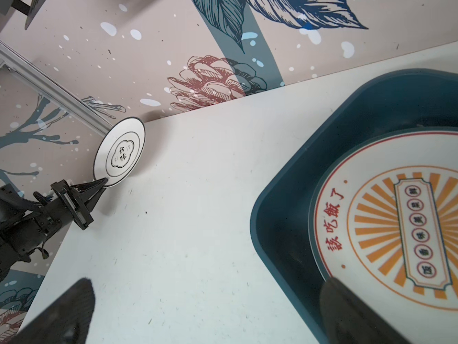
| fingertip-to-white plate at pixel 423,233 lateral offset (millimetres; count right as positive) | 183 |
